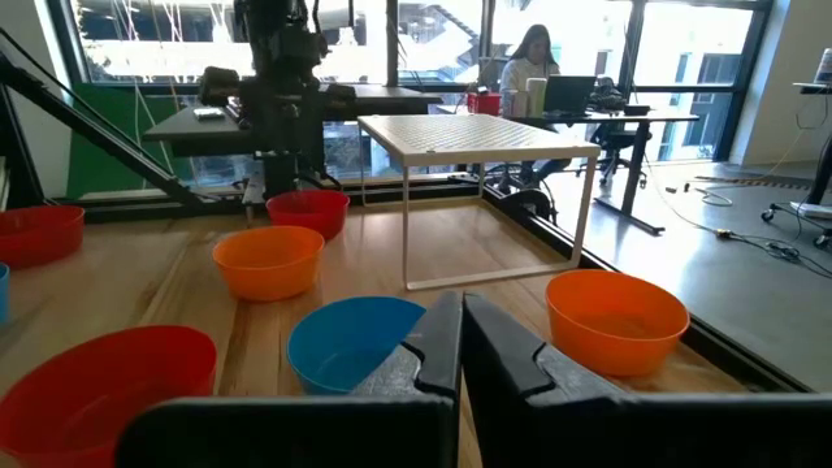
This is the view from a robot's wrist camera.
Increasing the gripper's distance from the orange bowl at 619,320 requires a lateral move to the left.
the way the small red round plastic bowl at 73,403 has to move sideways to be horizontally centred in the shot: right.
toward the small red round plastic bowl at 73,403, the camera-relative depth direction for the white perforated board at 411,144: closer
